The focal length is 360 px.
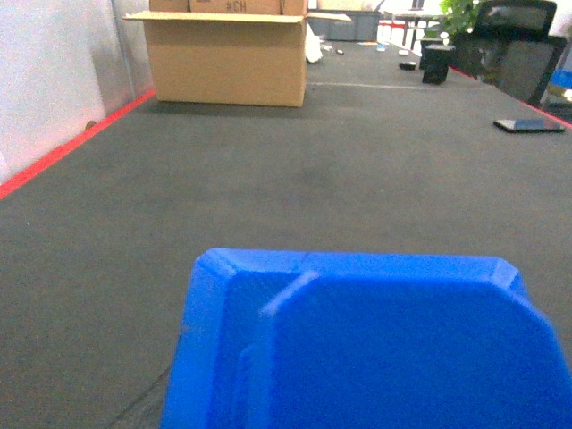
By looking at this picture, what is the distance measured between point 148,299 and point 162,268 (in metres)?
0.057

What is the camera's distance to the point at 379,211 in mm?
600

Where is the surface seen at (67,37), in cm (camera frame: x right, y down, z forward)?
(-53.0, -43.5, 83.5)

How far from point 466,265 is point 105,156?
83.7cm

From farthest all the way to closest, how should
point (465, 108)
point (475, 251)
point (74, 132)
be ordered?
point (465, 108) → point (74, 132) → point (475, 251)

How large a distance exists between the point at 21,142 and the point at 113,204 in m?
0.285

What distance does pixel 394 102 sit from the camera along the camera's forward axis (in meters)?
1.222

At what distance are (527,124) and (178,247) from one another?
1.006 m

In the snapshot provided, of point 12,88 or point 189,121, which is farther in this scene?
point 189,121

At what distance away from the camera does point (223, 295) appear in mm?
69

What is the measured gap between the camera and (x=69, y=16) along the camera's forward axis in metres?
0.842

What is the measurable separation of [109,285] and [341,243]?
30.7 centimetres

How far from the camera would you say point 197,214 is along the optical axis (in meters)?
0.579

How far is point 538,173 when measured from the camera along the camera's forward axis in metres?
0.752

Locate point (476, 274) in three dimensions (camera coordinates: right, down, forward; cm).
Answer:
(3.1, 0.9, 6.2)

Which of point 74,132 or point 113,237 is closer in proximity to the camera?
point 113,237

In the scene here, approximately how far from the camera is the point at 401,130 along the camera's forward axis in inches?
38.12

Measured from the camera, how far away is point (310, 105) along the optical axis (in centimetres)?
115.6

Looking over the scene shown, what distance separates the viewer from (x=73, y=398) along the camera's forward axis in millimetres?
316

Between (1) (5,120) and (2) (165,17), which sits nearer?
(1) (5,120)

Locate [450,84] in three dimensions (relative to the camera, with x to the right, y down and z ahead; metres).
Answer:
(0.645, -0.580, 1.499)

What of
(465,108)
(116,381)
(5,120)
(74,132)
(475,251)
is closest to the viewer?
(116,381)

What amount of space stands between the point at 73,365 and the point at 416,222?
1.589 ft
